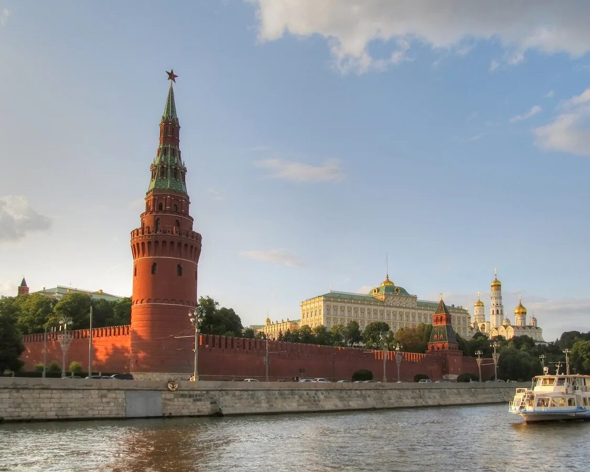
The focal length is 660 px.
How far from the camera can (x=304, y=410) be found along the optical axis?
142 feet

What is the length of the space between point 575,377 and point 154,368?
29.9 meters

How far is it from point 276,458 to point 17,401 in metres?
15.2

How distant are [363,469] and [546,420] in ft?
73.6

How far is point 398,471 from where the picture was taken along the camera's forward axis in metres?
21.9

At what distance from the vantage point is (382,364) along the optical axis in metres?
73.2

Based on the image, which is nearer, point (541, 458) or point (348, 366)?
point (541, 458)

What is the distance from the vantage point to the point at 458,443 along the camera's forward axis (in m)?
29.4

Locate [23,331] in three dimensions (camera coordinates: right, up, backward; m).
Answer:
(-28.79, -10.11, -70.50)

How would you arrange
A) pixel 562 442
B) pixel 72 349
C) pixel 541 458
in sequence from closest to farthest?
pixel 541 458 < pixel 562 442 < pixel 72 349

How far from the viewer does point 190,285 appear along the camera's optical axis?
5331 cm

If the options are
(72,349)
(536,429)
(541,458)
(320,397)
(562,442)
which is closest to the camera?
(541,458)

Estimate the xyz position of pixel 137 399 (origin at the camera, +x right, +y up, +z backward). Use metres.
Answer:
(-8.58, -8.91, -36.19)

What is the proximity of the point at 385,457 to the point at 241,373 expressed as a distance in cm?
3299

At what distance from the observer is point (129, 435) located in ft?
95.0

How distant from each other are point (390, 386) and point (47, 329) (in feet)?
117

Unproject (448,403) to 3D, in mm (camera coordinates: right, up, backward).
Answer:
(13213, -14413, -57281)

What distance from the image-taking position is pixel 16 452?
2362 centimetres

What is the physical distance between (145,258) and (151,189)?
6564 millimetres

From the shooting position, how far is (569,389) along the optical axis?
41.9 metres

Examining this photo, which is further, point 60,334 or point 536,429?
point 60,334

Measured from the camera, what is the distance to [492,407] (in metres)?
56.0
